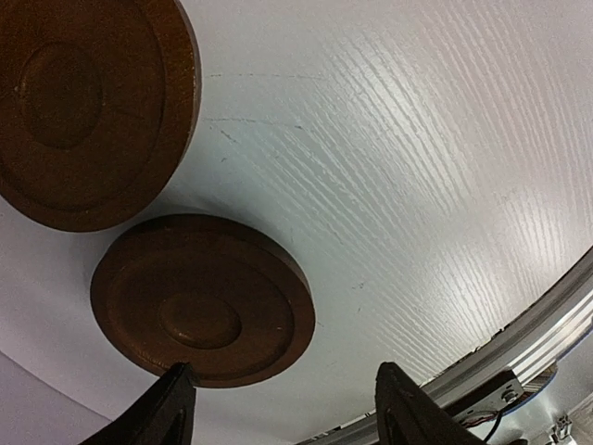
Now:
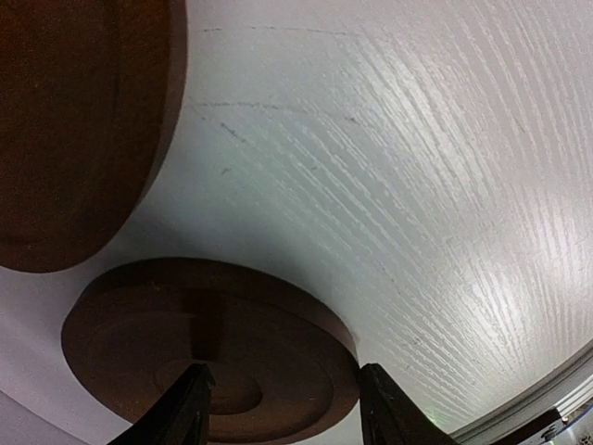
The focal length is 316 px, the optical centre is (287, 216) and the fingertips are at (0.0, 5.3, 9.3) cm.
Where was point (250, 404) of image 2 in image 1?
[232, 336]
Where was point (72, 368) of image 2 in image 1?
[94, 308]
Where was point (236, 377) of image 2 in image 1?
[222, 311]
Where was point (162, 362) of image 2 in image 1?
[167, 296]
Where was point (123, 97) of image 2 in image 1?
[167, 115]
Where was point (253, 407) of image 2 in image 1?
[235, 339]
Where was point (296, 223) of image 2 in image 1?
[268, 193]
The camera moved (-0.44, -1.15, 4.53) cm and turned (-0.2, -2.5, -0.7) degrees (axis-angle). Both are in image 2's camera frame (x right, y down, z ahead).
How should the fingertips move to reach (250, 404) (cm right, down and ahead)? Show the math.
Match in image 1: (232, 336)
Lens distortion: too large to triangulate
Depth by eye ≈ 10.0 cm
Right of the camera ≈ -1.3 cm
Down from the camera ≈ 6.8 cm
From the fingertips = (right, down, depth) − fingertips = (-1.3, 6.8, 10.0) − (0.0, 5.3, 9.3) = (-1.3, 1.5, 0.7) cm
Between the fingers? maybe
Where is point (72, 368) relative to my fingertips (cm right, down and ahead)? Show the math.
Match in image 1: (94, 308)
Lens distortion: too large to triangulate
Depth by eye ≈ 9.2 cm
Right of the camera ≈ -8.3 cm
Down from the camera ≈ 5.8 cm
From the fingertips = (right, down, depth) − fingertips = (-8.3, 5.8, 9.2) − (0.0, 5.3, 9.3) = (-8.3, 0.5, -0.1) cm
Between the fingers? no
